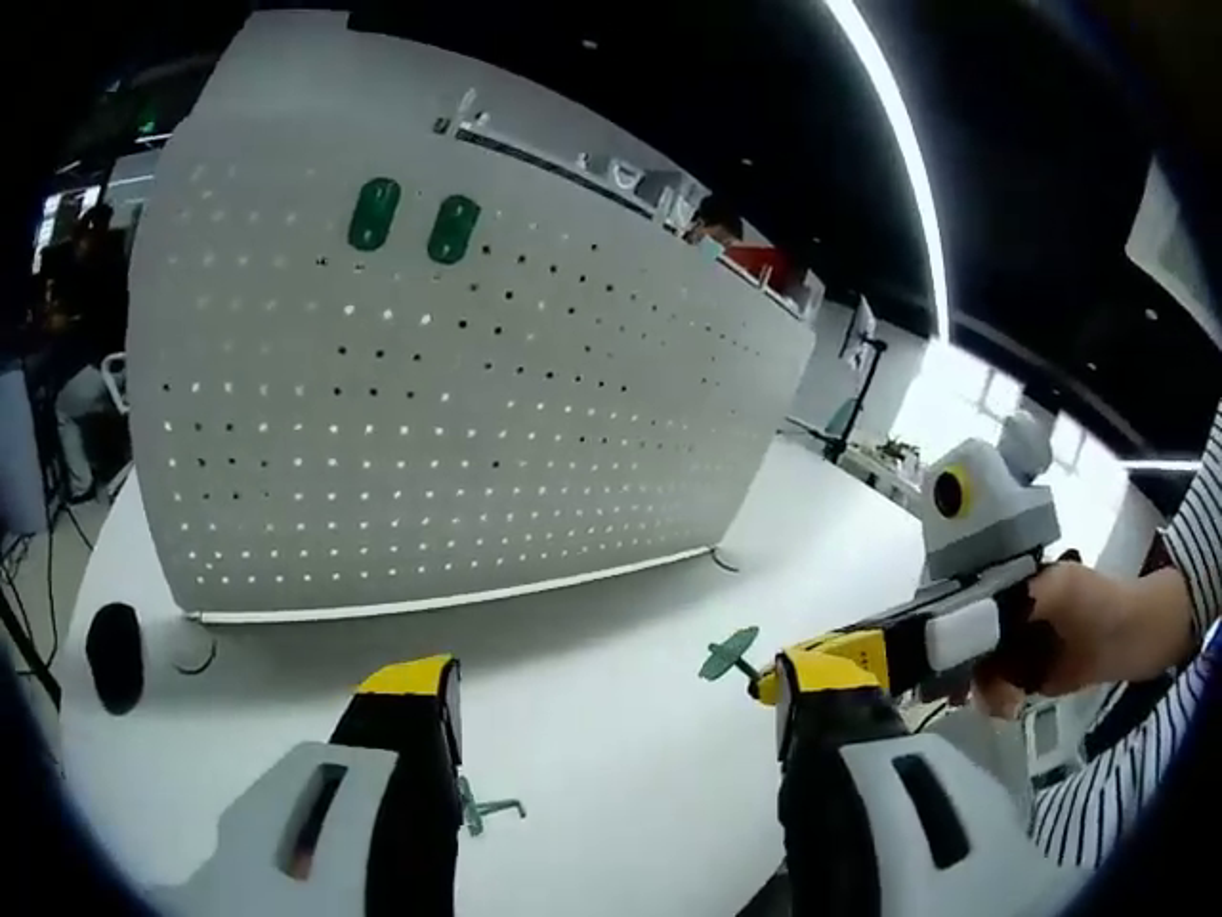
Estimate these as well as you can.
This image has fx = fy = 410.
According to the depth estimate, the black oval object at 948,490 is 6 inches from the camera.
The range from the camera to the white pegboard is 8 inches.
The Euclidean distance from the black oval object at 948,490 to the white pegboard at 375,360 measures 13 inches.
